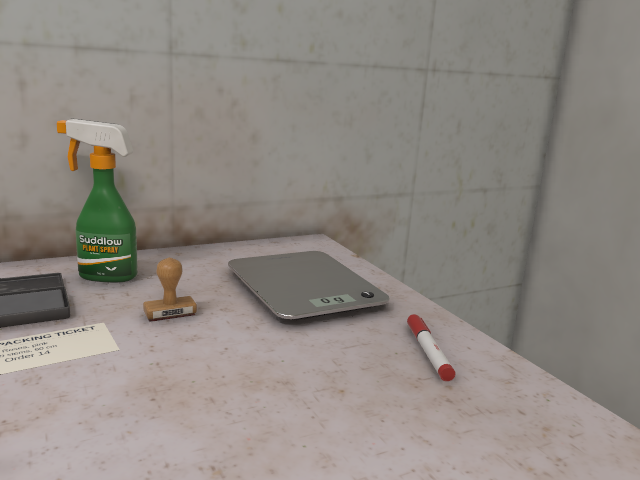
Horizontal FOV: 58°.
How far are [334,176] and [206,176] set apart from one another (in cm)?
25.1

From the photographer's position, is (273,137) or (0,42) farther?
(273,137)

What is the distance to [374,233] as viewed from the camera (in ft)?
3.87

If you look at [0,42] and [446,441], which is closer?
[446,441]

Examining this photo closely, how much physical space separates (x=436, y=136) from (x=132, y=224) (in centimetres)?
65.3

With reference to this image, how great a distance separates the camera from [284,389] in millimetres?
585

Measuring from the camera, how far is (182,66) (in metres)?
0.91

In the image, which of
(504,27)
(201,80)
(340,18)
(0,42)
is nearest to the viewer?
(0,42)

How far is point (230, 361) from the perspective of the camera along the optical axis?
0.63m

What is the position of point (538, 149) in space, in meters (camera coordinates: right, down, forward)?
(0.506, -0.209, 1.324)

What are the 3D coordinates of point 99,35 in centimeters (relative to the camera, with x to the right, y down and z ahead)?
(-32.3, -30.0, 83.9)

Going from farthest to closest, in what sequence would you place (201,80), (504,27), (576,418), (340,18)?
1. (504,27)
2. (340,18)
3. (201,80)
4. (576,418)

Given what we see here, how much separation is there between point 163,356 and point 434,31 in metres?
0.81

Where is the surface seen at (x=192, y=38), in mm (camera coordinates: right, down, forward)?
(-200, -317, 900)

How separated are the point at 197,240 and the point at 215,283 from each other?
18.4cm

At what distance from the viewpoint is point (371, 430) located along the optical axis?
52.9 cm

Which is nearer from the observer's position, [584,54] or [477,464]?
[477,464]

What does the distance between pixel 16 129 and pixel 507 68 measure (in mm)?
941

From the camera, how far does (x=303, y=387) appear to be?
591 millimetres

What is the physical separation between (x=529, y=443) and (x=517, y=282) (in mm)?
955

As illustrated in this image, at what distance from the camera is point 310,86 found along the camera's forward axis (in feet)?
3.33

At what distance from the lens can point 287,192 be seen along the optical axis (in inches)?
41.63

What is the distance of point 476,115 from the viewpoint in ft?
3.97
